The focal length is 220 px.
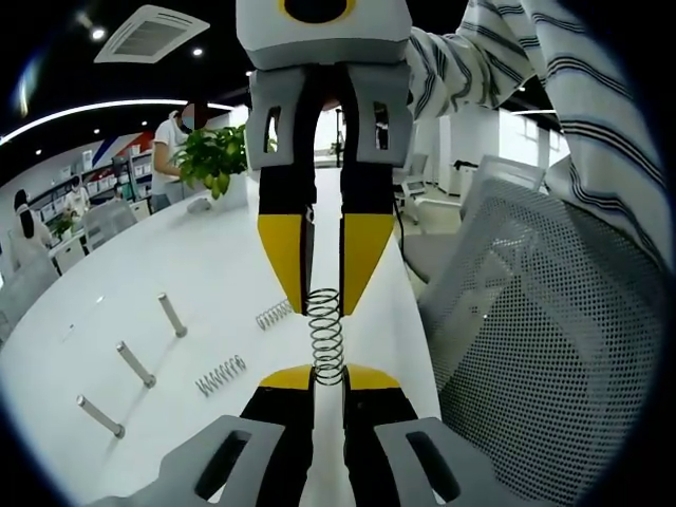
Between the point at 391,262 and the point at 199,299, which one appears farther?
the point at 391,262

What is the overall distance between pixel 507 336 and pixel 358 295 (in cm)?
15.7

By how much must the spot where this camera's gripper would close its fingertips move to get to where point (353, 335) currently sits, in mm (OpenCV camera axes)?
(18, 14, 104)

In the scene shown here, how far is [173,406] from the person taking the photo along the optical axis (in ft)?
0.44

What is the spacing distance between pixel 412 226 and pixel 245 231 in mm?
2255

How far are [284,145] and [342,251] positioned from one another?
0.06 metres

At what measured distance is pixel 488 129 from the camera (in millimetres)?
2948

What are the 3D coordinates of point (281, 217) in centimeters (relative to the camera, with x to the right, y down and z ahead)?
(-2.1, -2.0, 9.2)

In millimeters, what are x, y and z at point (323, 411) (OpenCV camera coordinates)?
(-7, 115, 148)

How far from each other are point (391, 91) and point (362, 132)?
0.096 ft

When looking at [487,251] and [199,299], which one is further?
[199,299]

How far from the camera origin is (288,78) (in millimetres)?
82

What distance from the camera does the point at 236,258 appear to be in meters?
0.39

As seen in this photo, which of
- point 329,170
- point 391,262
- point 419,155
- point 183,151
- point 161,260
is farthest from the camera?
point 419,155

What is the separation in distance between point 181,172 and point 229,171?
0.20 metres

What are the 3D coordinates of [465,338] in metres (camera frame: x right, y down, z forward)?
(0.139, 0.078, 0.195)

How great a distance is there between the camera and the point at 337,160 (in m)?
2.87

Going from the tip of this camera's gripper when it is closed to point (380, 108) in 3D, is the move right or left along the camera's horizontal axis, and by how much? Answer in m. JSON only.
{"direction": "right", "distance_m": 0.019}

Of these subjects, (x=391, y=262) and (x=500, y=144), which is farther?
(x=500, y=144)

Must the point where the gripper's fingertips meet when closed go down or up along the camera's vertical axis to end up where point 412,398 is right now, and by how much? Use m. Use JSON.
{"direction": "down", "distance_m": 0.051}

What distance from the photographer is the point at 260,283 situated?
31.2 cm

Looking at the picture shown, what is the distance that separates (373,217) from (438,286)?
187 millimetres

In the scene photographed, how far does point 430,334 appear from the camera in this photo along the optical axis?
0.24 m

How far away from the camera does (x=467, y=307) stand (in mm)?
205

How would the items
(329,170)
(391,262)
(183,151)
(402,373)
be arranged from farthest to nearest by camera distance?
1. (329,170)
2. (183,151)
3. (391,262)
4. (402,373)

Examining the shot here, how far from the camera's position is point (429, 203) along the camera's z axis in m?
1.15

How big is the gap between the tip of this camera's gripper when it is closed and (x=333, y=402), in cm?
6.5
